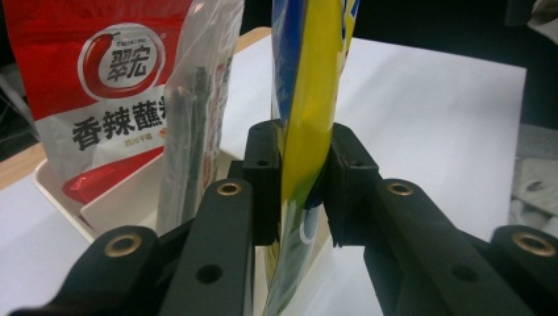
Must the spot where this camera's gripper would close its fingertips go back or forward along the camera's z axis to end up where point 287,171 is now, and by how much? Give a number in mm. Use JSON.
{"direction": "back", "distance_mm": 23}

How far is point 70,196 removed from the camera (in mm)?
231

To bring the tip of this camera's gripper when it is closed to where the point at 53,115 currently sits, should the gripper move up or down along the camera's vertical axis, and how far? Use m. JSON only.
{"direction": "up", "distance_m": 0.026}

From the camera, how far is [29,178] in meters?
0.357

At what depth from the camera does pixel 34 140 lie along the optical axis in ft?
4.845

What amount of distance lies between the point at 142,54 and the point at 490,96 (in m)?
0.497

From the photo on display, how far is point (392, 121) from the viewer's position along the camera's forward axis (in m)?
0.409

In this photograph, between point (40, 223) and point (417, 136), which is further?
point (417, 136)

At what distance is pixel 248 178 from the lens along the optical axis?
3.26 inches

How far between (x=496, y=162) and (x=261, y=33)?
57.5 cm

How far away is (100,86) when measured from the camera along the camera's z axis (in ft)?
0.740

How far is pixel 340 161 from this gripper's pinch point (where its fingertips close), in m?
0.027

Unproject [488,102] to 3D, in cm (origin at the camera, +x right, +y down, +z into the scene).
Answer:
(32.4, -8.7, 43.7)

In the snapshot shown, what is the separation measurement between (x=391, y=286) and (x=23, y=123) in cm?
209.3

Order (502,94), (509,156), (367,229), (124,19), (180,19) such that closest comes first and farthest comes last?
1. (367,229)
2. (124,19)
3. (180,19)
4. (509,156)
5. (502,94)

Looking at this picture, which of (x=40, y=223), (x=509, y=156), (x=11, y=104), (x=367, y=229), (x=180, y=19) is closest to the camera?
(x=367, y=229)

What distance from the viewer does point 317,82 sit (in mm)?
73

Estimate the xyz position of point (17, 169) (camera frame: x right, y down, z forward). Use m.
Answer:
(-0.366, 0.015, 0.397)

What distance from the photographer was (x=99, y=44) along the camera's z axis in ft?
0.682

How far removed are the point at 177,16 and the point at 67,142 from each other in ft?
0.466

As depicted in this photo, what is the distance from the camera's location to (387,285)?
7.2cm

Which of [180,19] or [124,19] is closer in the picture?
[124,19]

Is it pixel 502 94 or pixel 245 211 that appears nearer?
pixel 245 211

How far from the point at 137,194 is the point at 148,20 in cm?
15.8

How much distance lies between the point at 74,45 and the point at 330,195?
20.7cm

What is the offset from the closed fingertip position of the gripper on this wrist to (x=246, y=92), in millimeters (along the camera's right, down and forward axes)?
(-59, -106, 377)

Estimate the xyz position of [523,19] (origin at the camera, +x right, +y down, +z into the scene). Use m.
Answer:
(0.279, -0.159, 0.324)
